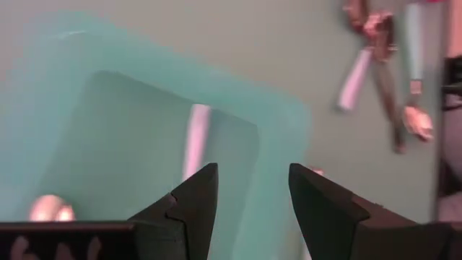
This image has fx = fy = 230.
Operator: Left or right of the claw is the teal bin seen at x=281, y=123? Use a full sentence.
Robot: Relative to the end effector, the teal bin seen at x=281, y=123 falls on the right.
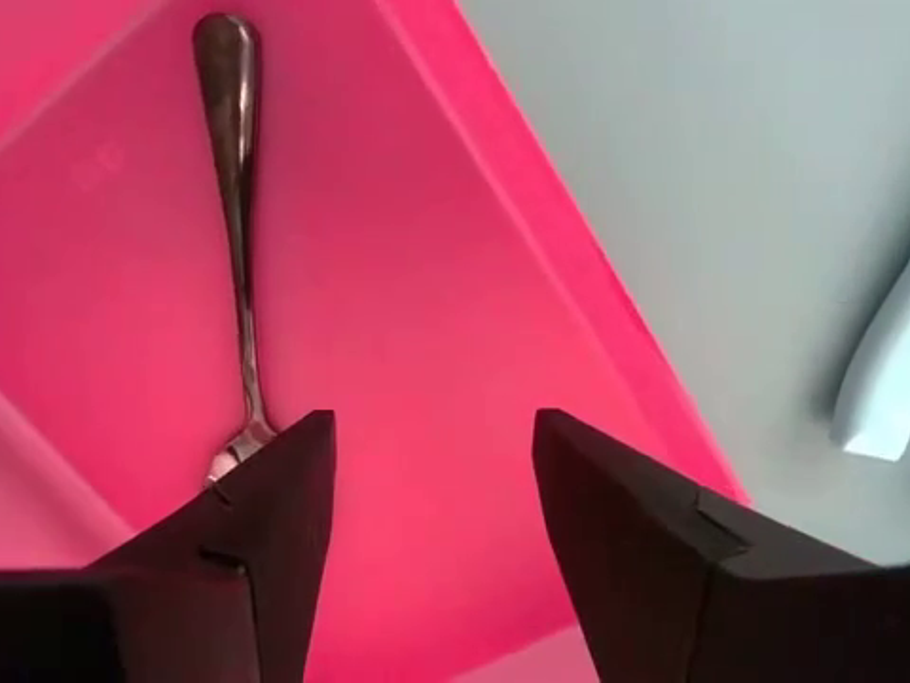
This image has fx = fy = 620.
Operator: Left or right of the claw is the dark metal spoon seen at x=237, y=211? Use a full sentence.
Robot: Relative to the end effector, the dark metal spoon seen at x=237, y=211 falls on the left.
